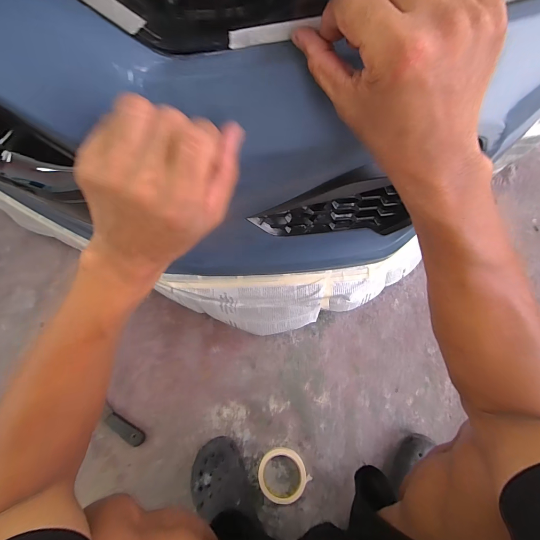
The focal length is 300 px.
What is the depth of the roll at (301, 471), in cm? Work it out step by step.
Edges: (284, 447), (284, 505)
True size ≈ 12.4 cm
Size in the image = 505 - 447 = 58 px
Distance = focal length · true size / size in the image = 300 · 12.4 / 58 = 64.1 cm
